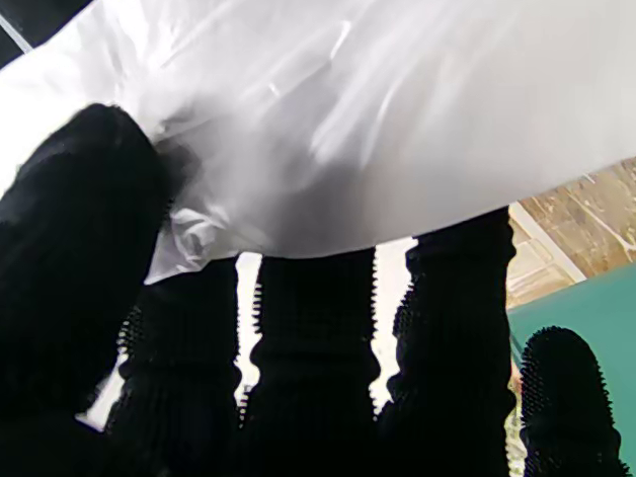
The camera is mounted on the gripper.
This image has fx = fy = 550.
The real-world distance between the spot at (254, 128) and the spot at (603, 302) is approximately 393 mm.
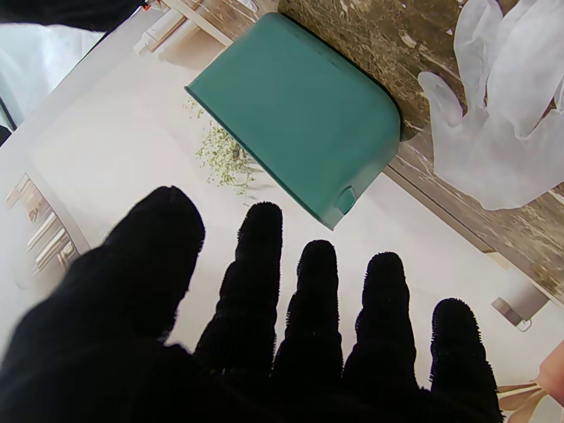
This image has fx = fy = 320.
The real-world distance between the spot at (7, 157) and the white gloves at (519, 118) is approximately 1423 mm.
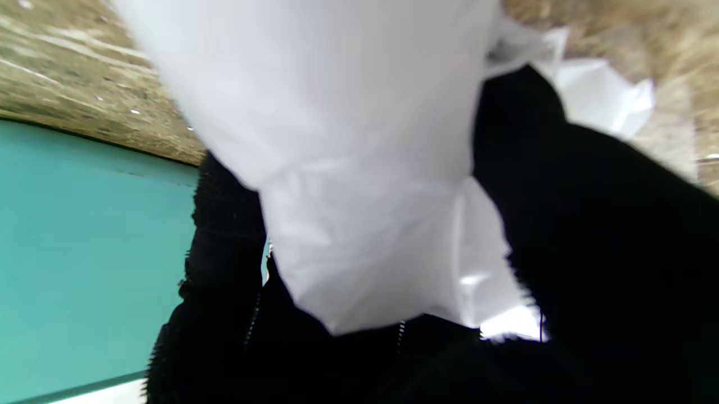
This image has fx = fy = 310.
The real-world distance between the spot at (49, 284) and the spot at (124, 52) is approximately 148 mm.
